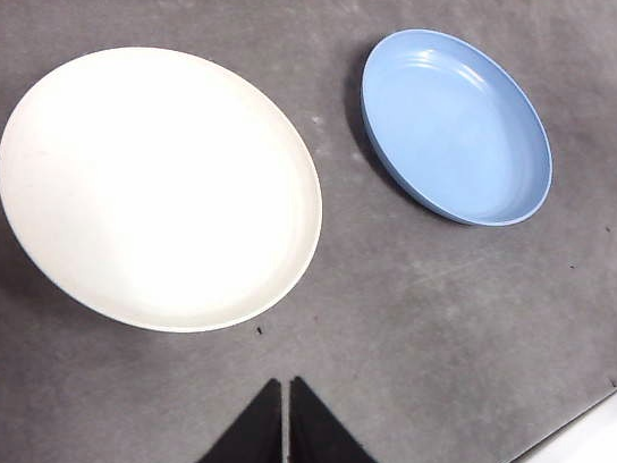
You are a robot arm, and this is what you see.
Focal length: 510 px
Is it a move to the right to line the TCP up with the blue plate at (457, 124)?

yes

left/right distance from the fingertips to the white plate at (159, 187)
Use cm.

8.7 centimeters left

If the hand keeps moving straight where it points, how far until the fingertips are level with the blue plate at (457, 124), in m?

0.397 meters

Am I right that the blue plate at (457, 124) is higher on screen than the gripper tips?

yes

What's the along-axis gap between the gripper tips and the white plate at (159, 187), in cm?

24.2 centimeters

